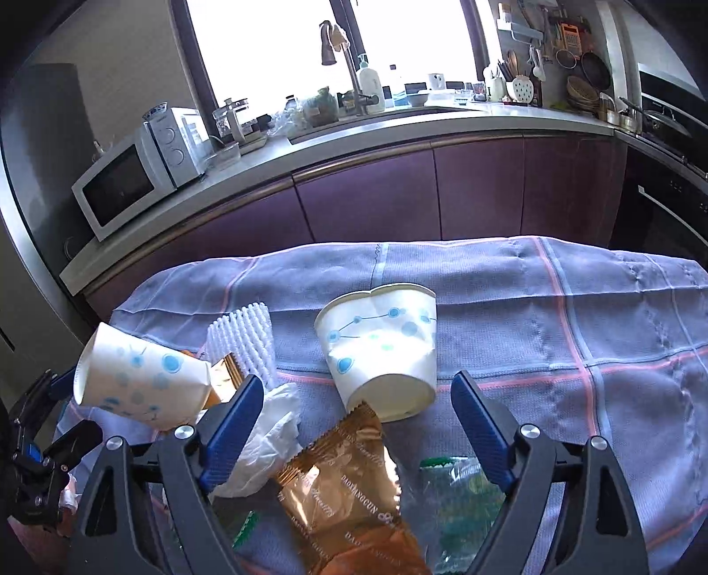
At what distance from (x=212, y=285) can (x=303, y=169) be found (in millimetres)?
362

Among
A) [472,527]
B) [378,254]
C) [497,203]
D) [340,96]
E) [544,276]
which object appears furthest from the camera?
[340,96]

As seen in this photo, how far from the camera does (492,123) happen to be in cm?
54.4

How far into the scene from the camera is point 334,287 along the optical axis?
0.256 metres

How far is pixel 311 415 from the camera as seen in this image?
17.7cm

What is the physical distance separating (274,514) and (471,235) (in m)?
0.824

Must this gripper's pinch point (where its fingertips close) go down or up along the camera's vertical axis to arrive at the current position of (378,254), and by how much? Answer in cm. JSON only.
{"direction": "up", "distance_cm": 8.9}

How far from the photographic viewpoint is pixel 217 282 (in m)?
0.309

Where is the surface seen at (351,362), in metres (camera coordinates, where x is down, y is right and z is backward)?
(0.031, -0.003, -0.147)

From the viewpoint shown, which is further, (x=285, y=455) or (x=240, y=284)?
(x=240, y=284)

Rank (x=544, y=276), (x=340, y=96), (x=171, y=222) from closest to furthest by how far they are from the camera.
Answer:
1. (x=544, y=276)
2. (x=171, y=222)
3. (x=340, y=96)

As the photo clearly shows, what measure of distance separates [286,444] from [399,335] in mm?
97

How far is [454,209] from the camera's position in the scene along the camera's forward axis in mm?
689

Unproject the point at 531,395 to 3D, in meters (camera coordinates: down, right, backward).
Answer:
(0.058, 0.115, -0.145)

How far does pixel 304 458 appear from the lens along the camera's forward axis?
13.9cm

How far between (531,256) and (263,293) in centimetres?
27.3

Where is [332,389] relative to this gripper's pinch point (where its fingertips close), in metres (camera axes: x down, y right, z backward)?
(0.023, -0.018, -0.060)

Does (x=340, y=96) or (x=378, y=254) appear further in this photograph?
(x=340, y=96)

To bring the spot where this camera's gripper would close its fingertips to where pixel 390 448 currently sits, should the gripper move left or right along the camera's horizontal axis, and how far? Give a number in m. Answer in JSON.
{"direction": "right", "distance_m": 0.020}

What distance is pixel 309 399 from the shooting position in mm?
187

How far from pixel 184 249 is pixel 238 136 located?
0.494 meters

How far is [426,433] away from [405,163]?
0.600 m

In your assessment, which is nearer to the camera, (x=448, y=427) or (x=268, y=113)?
(x=448, y=427)

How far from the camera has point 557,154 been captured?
638 mm

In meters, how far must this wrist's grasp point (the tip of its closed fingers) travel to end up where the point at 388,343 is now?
0.031

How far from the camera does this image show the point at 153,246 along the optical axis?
517 millimetres

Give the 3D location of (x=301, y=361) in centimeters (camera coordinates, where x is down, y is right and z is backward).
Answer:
(4.4, -4.4, -21.4)
